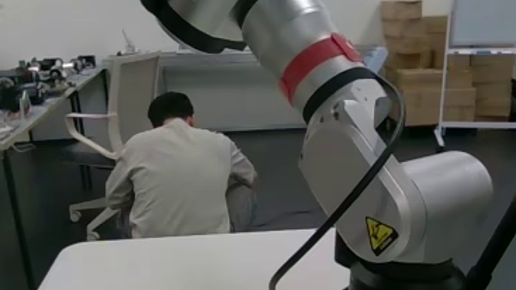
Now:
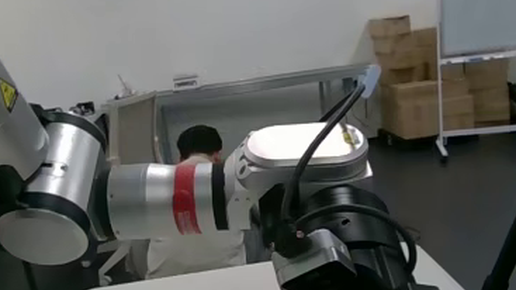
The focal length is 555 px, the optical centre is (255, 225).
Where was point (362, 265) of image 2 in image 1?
moved
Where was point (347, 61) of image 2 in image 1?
[356, 40]
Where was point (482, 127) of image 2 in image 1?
[482, 121]
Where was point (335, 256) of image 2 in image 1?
moved
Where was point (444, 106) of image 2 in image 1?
[447, 96]
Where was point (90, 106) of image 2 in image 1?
[92, 60]
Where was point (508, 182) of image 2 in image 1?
[500, 178]
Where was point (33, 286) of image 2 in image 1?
[21, 235]
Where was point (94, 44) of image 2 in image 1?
out of view
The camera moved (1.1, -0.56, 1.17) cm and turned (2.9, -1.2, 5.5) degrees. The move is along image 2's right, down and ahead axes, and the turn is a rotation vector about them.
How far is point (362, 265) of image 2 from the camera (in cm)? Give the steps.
Same point in image 1: it moved, so can't triangulate
Estimated depth ≈ 37.3 cm
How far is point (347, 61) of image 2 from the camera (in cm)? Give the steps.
Same point in image 1: (356, 40)
Lens distortion: small
Without the rotation = (356, 40) rotated by (-2.9, 1.2, -5.5) degrees = (350, 61)
Disparity in x = 350 − 347 = 3 px, too small to triangulate
Estimated depth ≈ 482.2 cm
